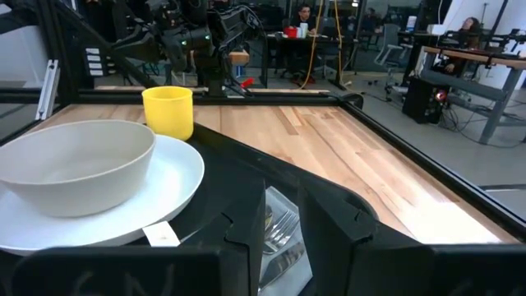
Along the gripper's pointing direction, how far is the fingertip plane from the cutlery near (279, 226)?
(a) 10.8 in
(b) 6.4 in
b
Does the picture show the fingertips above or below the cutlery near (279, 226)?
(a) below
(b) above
b
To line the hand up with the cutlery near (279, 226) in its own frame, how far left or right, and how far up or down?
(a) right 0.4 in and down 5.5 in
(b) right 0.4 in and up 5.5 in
a
